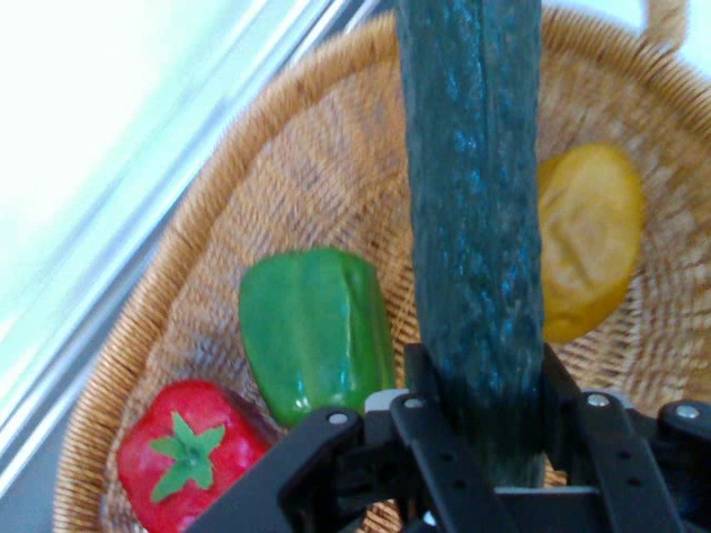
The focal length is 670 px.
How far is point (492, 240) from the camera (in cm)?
14.7
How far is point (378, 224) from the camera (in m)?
0.378
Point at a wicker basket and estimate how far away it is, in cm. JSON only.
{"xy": [307, 172], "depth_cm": 36.7}
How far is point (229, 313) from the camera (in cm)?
35.9
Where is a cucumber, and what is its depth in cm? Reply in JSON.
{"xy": [470, 54], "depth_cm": 14.1}
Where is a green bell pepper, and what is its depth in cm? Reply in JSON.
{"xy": [312, 305], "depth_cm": 30.4}
